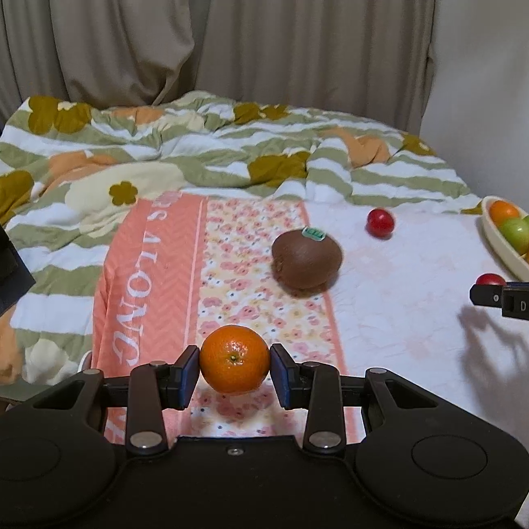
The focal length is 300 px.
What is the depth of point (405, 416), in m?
0.065
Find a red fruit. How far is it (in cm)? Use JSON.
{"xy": [379, 224], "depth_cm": 29.2}
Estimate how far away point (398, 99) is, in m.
1.161
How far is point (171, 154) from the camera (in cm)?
80.9
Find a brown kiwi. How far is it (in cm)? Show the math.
Location: (307, 258)
Edges: (302, 229), (312, 287)
Size in the image = √((312 − 302)² + (287 − 229)²) = 59 px
Physical size ≈ 4.8 cm
Depth = focal length × physical size / size in the image = 300 × 4.8 / 59 = 24.4 cm
